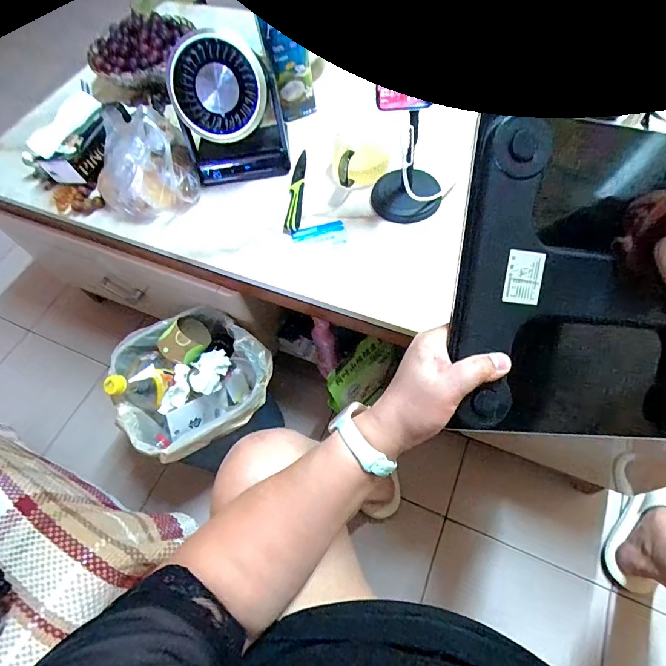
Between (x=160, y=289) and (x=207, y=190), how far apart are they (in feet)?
0.947

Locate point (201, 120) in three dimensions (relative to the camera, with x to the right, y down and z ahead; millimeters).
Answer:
(-207, -334, 626)

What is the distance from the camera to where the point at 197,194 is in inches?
26.81

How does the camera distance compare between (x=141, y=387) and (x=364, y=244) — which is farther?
(x=141, y=387)

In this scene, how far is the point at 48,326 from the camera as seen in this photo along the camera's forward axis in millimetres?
1114

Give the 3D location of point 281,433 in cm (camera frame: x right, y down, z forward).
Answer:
(-5.6, 11.1, 43.8)

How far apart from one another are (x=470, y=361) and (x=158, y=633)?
27.4cm

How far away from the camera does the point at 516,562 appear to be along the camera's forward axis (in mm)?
759

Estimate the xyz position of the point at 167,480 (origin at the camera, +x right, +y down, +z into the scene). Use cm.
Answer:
(-38.4, 34.2, 92.4)

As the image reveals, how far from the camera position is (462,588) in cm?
75.0

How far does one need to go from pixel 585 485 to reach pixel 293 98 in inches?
36.90

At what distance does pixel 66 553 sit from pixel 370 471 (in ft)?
1.405

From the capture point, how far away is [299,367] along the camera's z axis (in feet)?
3.489

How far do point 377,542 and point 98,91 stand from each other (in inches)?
45.85

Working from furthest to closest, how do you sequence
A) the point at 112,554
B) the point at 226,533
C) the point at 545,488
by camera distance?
the point at 545,488
the point at 112,554
the point at 226,533

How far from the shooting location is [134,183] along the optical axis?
2.052 feet

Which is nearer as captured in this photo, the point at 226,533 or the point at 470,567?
the point at 226,533

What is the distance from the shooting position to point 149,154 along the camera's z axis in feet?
2.038

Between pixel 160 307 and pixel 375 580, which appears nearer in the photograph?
pixel 375 580

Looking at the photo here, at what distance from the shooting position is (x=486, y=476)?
32.42 inches

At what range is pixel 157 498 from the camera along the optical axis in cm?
90.8

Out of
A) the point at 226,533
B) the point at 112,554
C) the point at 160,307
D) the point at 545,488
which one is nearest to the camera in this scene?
the point at 226,533

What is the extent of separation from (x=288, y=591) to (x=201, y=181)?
624mm
